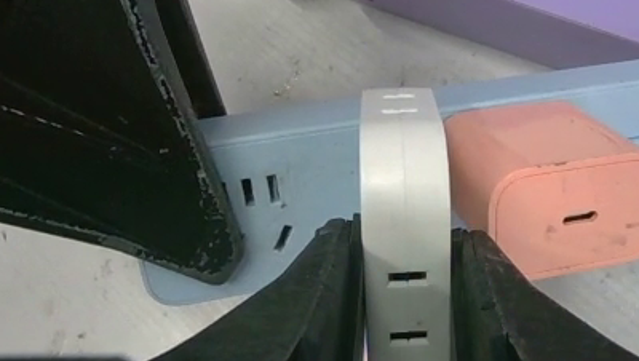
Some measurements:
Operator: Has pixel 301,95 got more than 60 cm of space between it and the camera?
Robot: No
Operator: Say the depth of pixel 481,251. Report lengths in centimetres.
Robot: The depth is 12.4 cm.
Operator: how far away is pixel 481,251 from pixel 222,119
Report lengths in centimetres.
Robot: Straight line: 8.7 cm.
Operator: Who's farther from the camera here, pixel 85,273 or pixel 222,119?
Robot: Pixel 85,273, I'd say.
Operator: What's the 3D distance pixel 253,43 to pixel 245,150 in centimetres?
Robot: Around 15.6 cm, point to point.
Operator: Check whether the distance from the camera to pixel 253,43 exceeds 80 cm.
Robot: No
